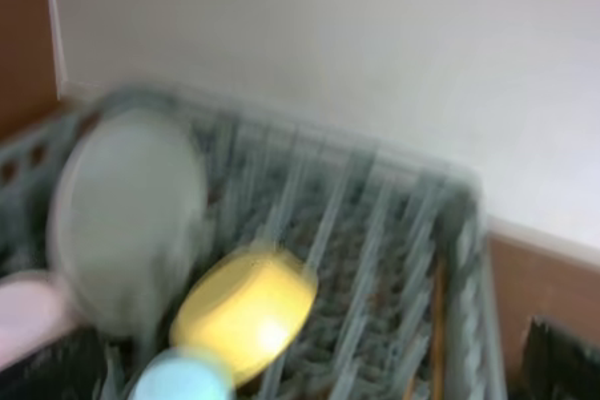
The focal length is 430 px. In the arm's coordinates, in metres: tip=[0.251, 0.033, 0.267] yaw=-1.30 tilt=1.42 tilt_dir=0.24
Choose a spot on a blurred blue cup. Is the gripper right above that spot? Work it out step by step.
Blurred blue cup: at (177, 392)
Spot straight below the gripper: below the picture
Offset right in the picture ≈ -0.046 m
Offset up in the picture ≈ 0.079 m
Picture right, in the arm's axes = (cos(yaw), sin(yaw)) = (cos(-1.30), sin(-1.30)) = (0.267, -0.964)
Picture up, in the arm's axes = (-sin(yaw), cos(yaw)) = (0.964, 0.267)
Move = offset right × picture right + offset up × picture up = -0.046 × (0.267, -0.964) + 0.079 × (0.964, 0.267) = (0.064, 0.065) m
New position = tip + move = (0.251, 0.033) + (0.064, 0.065) = (0.315, 0.098) m
Length of the move = √(0.064² + 0.065²) = 0.091 m
Lined up (within 0.02 m)? 0.091 ≥ 0.02, so no
